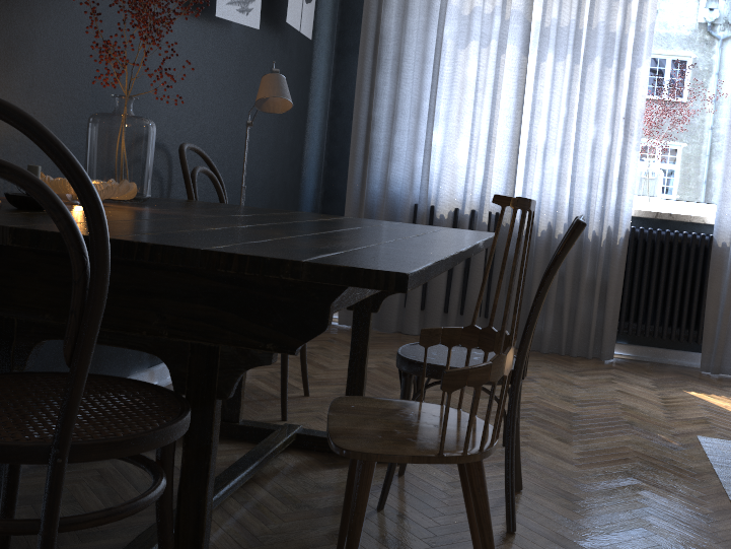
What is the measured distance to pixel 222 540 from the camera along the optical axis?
2105 mm

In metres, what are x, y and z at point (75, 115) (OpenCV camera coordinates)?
(-0.86, -0.47, 2.71)

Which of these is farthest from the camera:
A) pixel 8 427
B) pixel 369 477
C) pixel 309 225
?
pixel 309 225

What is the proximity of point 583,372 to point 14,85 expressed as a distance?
3042 millimetres

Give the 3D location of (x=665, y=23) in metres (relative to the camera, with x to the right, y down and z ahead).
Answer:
(1.72, -1.44, 5.02)

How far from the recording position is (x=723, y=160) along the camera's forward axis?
4.66 metres

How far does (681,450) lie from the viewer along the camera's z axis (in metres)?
3.20

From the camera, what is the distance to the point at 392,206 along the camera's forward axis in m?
5.11

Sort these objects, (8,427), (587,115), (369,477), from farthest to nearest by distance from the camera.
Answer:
(587,115)
(369,477)
(8,427)

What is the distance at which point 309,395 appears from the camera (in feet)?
11.5

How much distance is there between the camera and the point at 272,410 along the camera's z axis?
10.7ft

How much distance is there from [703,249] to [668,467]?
2080mm

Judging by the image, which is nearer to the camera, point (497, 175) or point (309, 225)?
point (309, 225)

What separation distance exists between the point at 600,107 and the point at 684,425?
6.24 ft

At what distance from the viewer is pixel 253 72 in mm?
4060

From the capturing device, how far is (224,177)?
3878 mm

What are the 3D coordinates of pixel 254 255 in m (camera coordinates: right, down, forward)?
(-0.17, -0.03, 1.36)

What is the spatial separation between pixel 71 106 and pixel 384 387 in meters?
1.74

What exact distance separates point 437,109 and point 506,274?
1004 millimetres

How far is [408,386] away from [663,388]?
91.7 inches

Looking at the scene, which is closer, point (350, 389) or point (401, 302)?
point (350, 389)

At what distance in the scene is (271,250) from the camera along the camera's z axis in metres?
1.47

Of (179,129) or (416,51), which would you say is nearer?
(179,129)
